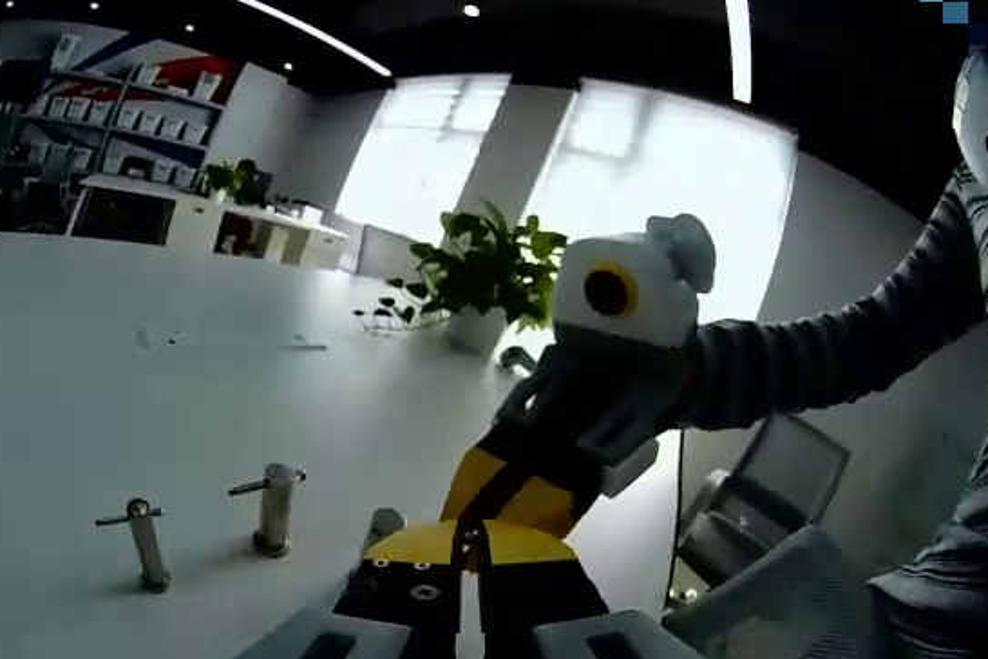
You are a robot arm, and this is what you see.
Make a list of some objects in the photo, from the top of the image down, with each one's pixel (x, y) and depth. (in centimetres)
- white box: [207, 85], 310.9 cm
- green potted plant: [225, 180], 246.1 cm
- white desk: [196, 219], 209.4 cm
- green potted plant: [489, 276], 84.2 cm
- metal pin: [270, 540], 20.2 cm

